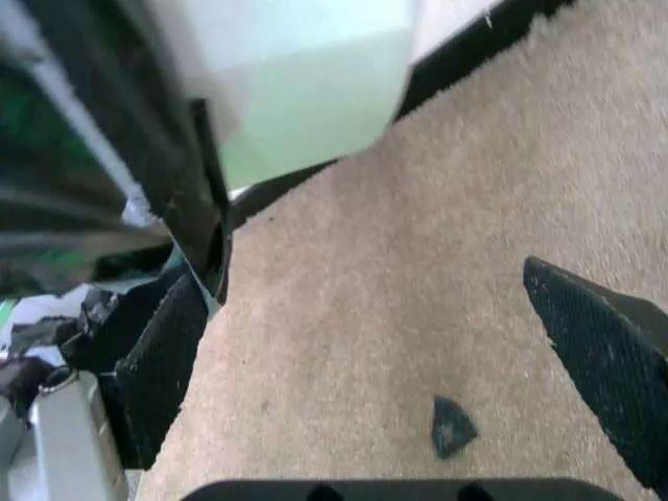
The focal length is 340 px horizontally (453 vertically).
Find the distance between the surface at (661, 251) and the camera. 274 mm
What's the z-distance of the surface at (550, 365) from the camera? 298 mm
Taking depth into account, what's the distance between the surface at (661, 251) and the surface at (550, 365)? 110 mm
